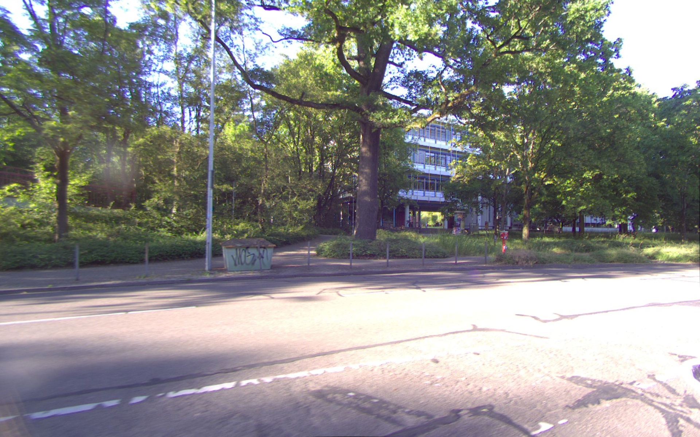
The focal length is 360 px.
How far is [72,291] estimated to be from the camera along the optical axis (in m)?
7.84

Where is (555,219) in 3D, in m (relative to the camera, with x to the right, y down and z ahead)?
(35.95, -0.22, 63.50)

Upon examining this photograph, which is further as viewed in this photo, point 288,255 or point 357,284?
point 288,255

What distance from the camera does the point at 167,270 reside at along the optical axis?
10.5 meters

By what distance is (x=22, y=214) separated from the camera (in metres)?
14.0

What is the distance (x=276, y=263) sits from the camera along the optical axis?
12.6m

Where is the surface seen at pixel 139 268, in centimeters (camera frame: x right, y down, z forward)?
(-649, 138, 1091)

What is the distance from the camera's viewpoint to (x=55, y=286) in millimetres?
8453

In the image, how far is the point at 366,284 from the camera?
9002mm

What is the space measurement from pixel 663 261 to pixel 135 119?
23.3m

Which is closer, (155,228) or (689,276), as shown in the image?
(689,276)

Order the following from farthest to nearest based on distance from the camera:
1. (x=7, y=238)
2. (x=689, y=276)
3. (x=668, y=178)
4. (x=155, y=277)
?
(x=668, y=178), (x=7, y=238), (x=689, y=276), (x=155, y=277)

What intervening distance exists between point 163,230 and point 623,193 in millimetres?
31262

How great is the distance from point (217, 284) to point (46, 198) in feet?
37.7

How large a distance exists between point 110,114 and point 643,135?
1367 inches

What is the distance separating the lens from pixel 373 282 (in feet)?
30.5

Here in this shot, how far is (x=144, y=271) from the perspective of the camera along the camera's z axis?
10105 millimetres

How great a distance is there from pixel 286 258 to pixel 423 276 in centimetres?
583

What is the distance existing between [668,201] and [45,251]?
48.5m

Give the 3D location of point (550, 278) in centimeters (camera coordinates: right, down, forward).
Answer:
(574, 159, 1042)

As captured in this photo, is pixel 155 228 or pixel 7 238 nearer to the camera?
pixel 7 238

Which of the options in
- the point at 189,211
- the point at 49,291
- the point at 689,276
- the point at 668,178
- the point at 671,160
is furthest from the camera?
the point at 668,178

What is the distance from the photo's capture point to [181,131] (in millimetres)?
15945
